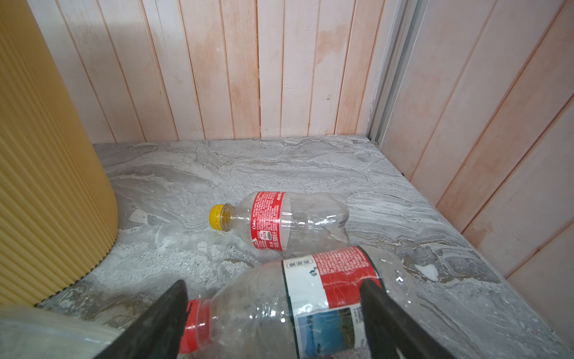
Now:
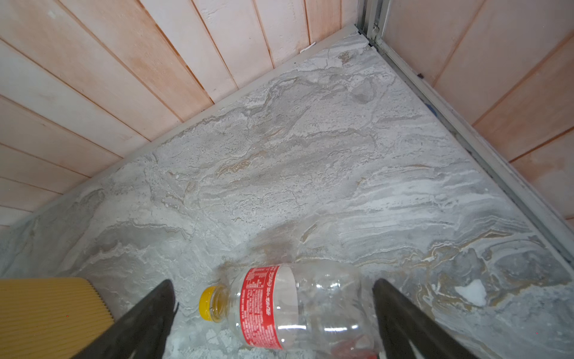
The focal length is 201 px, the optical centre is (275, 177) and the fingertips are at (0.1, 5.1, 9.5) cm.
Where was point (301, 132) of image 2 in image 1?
[318, 161]
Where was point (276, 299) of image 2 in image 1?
[283, 206]
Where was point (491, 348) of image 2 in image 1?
[441, 309]
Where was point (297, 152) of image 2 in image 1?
[312, 168]
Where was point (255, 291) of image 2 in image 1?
[267, 201]
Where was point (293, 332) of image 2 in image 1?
[292, 227]
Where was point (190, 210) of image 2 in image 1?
[221, 173]
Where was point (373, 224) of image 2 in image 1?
[358, 215]
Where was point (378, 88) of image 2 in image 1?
[373, 158]
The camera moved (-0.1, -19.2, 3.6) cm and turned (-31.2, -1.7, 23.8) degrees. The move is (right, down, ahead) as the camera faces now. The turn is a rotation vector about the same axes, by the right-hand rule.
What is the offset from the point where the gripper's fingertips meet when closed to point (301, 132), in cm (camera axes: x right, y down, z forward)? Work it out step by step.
Same point in image 1: (318, 161)
Lens distortion: small
Without the rotation = (318, 161) rotated by (31.2, 1.7, -23.8) degrees = (296, 11)
Parallax in y = 11 - 132 = -121 px
Pixels from centre = 11 - 177 = -166 px
Depth = (focal length · move down - pixels from centre · move ahead) / parallax = (201 · (-19.2) - (-166) · 3.6) / (-121) = (-3859.2 - (-597.6)) / (-121) = -3261.6 / (-121) = 27.0 cm
Right of the camera ≈ 3.5 cm
Down from the camera ≈ -5.6 cm
Offset = (right, down, depth) - fingertips = (3.5, -5.6, 27.0) - (0.1, 5.1, 9.5) = (3.4, -10.7, 17.5) cm
Between the fingers? no
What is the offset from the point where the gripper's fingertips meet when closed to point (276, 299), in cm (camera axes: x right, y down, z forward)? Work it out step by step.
Same point in image 1: (283, 206)
Lens distortion: small
Without the rotation = (283, 206) rotated by (31.2, 1.7, -23.8) degrees = (278, 87)
Parallax in y = 87 - 299 = -212 px
Pixels from centre = 87 - 177 = -90 px
Depth = (focal length · move down - pixels from centre · move ahead) / parallax = (201 · (-19.2) - (-90) · 3.6) / (-212) = (-3859.2 - (-324)) / (-212) = -3535.2 / (-212) = 16.7 cm
Right of the camera ≈ 0.1 cm
Down from the camera ≈ 9.5 cm
Offset = (right, down, depth) - fingertips = (0.1, 9.5, 16.7) - (0.1, 5.1, 9.5) = (0.0, 4.4, 7.2) cm
Between the fingers? no
